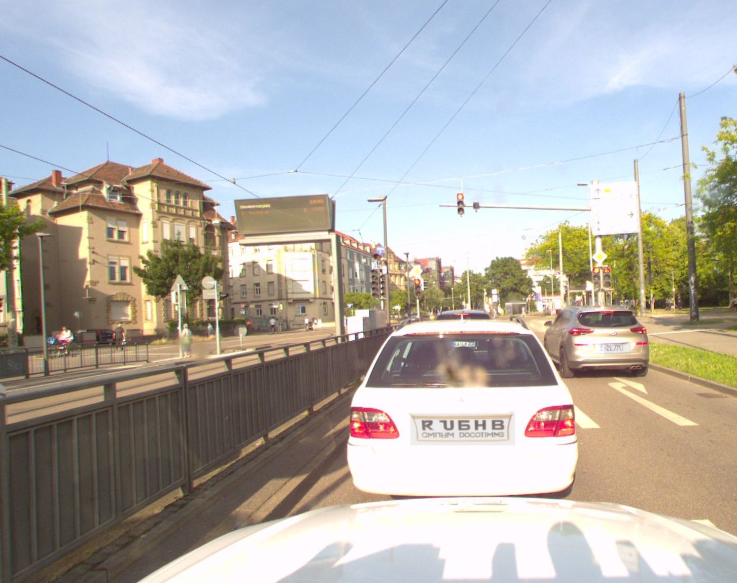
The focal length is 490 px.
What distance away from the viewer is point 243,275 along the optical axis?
84.1 meters

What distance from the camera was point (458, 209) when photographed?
1887 cm

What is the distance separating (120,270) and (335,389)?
5392cm

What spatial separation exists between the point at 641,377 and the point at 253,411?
8548 millimetres

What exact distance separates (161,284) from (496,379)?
147 ft

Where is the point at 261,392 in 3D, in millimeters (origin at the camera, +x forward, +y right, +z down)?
(5381, -1049, 1046)

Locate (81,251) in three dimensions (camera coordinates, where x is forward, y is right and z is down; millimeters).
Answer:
(50147, -24809, -3406)

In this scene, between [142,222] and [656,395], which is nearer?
[656,395]

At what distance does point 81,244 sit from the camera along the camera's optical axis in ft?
164

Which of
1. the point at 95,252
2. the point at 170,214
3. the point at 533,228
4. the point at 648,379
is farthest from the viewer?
the point at 170,214

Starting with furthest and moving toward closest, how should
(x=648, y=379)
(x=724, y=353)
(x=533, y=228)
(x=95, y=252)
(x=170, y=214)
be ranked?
(x=170, y=214), (x=95, y=252), (x=533, y=228), (x=724, y=353), (x=648, y=379)

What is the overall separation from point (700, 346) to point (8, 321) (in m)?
39.8

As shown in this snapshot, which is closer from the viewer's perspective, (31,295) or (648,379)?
(648,379)

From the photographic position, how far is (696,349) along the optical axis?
12091 mm

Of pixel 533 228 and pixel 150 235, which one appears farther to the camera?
pixel 150 235

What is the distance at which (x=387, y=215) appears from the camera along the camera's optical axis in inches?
563

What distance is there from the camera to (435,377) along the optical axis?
338 cm

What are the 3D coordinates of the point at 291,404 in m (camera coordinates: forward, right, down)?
(6.13, -0.86, 1.34)

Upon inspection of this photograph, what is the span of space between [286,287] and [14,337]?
4341cm

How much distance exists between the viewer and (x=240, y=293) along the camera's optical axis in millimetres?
84490

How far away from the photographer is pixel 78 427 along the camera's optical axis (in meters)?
3.05

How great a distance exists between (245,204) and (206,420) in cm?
552

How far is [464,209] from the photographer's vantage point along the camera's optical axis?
743 inches
